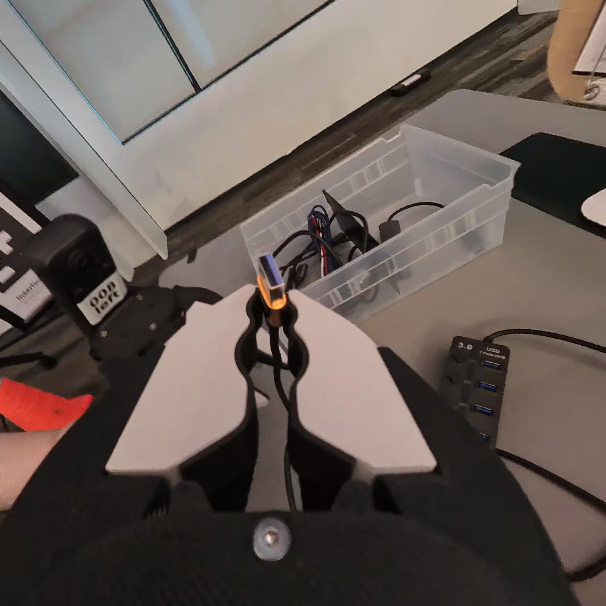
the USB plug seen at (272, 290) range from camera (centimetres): 11
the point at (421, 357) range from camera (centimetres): 36
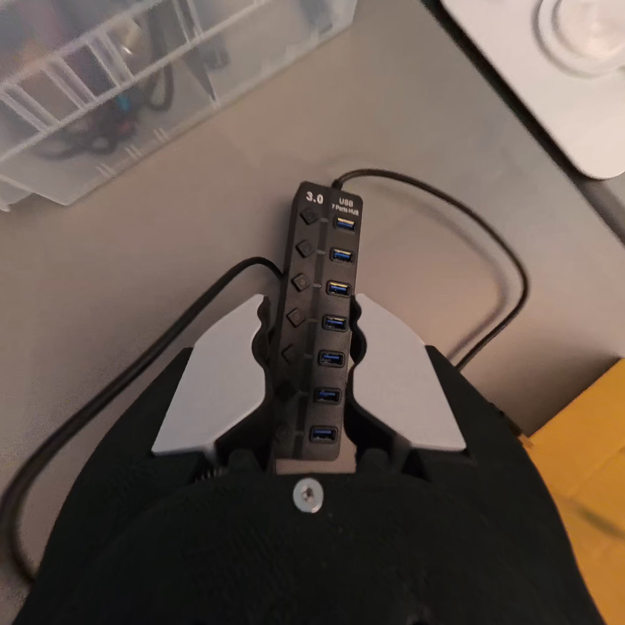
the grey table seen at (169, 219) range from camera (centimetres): 19
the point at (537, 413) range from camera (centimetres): 20
